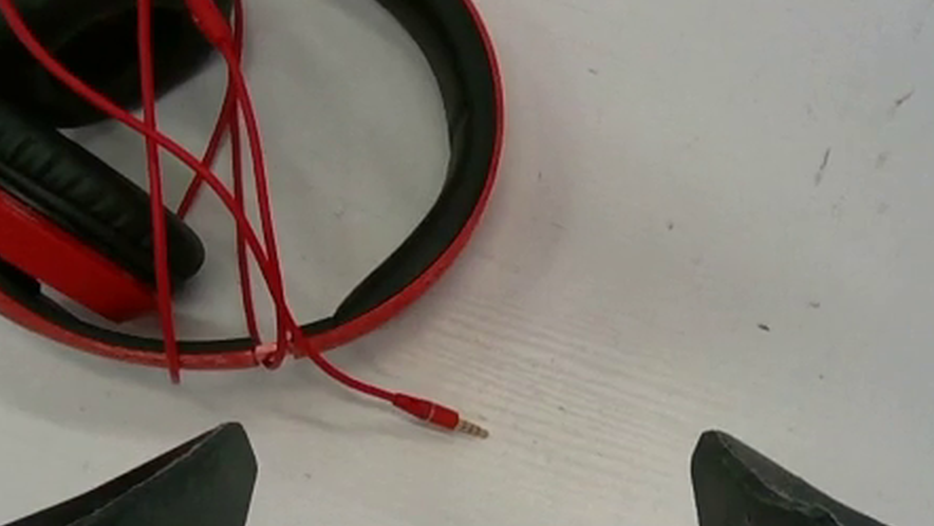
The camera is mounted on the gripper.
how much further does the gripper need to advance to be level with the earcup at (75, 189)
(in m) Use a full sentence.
The remaining forward travel before the fingers are even with the earcup at (75, 189) is 0.102 m.
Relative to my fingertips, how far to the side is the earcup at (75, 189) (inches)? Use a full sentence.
The sideways correction needed to align the end effector with the earcup at (75, 189) is 4.6 in to the left.
